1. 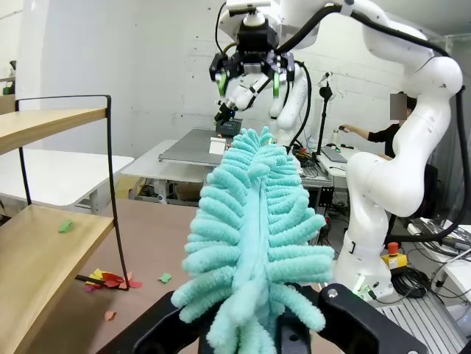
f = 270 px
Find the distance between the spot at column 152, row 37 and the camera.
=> I'd say 9.1 ft.
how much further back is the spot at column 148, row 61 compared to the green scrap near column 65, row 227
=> Around 8.3 ft deeper.
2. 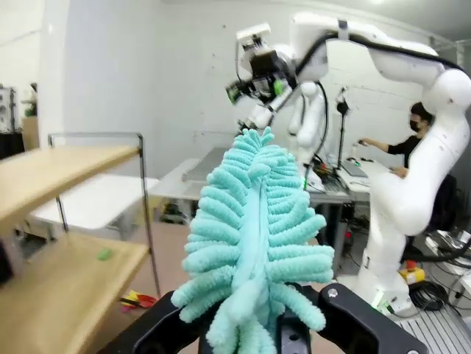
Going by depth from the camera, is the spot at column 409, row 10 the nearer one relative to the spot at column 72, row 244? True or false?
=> False.
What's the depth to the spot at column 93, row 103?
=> I'd estimate 6.0 ft.
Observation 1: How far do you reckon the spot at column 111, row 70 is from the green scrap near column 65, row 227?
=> Around 8.2 ft.
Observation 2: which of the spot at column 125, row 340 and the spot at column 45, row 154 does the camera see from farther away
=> That's the spot at column 45, row 154.
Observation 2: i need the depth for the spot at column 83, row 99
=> Close to 5.6 ft.
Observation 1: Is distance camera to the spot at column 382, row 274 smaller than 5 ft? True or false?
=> True.
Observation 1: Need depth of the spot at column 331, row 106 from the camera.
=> 10.1 ft.
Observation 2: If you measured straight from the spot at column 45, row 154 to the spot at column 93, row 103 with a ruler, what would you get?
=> Looks like 6.0 ft.
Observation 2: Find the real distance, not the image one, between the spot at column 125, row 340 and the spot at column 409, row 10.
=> Best guess: 11.9 ft.
